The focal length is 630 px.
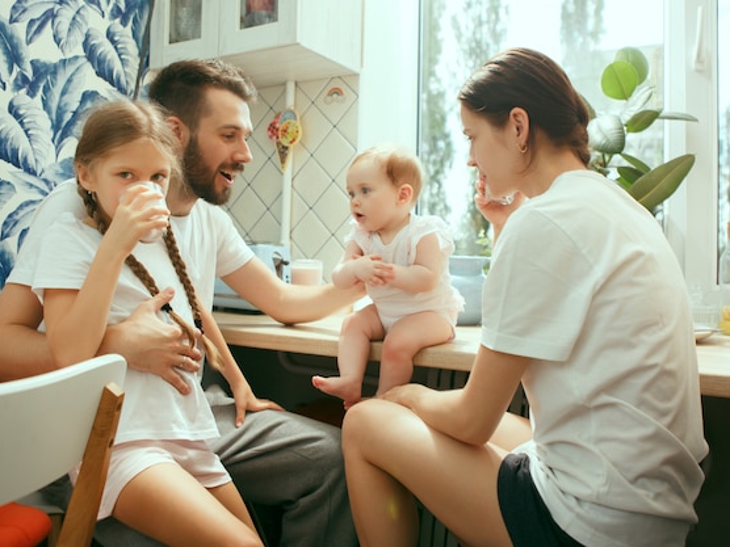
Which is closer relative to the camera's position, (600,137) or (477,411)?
(477,411)

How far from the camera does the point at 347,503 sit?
1399 mm

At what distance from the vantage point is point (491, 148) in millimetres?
1157

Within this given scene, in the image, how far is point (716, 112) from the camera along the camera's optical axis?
6.51 feet

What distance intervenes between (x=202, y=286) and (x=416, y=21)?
1.58 metres

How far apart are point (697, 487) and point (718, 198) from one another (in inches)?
50.2

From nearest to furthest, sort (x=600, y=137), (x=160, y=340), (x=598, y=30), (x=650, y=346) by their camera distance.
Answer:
1. (x=650, y=346)
2. (x=160, y=340)
3. (x=600, y=137)
4. (x=598, y=30)

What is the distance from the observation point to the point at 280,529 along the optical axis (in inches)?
64.6

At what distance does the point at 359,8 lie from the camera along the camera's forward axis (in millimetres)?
2316

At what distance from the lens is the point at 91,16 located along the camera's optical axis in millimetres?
2288

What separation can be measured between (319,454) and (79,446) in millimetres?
662

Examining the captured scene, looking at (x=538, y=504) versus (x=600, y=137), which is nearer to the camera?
(x=538, y=504)

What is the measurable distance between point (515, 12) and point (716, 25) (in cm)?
68

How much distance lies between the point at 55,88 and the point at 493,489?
198cm

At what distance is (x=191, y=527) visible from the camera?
105 cm

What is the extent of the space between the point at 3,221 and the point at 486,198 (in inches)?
61.0

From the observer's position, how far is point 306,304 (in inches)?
68.5

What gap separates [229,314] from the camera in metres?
2.00

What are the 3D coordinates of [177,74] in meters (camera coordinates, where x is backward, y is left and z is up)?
(-1.69, 0.50, 0.54)

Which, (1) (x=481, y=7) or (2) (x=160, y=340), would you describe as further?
(1) (x=481, y=7)

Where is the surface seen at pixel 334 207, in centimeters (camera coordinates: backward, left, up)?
(-240, 12, 25)

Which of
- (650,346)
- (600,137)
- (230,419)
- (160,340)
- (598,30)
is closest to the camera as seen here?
(650,346)

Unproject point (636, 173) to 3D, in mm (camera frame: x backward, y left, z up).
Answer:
(-1917, -813, 299)
